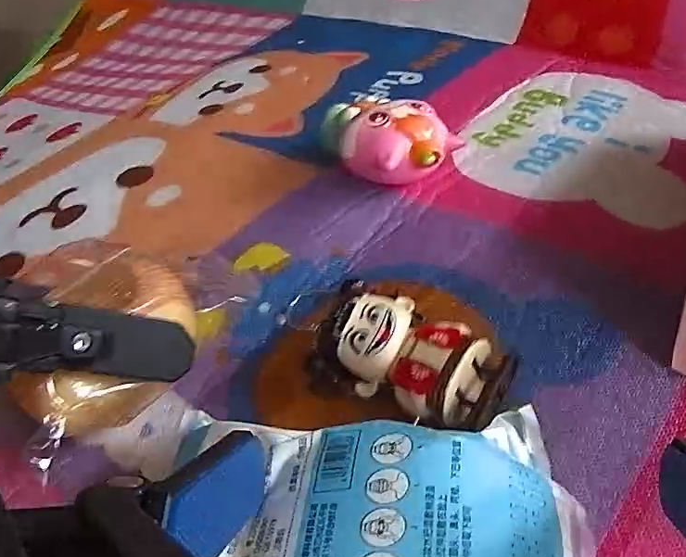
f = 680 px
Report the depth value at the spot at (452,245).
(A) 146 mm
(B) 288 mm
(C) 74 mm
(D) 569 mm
B
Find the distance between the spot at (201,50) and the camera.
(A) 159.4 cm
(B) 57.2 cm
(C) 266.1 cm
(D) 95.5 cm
B
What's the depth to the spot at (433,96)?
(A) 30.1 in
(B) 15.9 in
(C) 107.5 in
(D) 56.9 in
B
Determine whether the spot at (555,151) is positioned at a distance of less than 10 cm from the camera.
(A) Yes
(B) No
B
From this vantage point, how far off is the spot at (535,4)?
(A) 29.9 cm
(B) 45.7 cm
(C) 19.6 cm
B
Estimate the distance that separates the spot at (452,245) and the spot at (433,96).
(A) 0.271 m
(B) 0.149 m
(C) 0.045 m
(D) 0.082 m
B
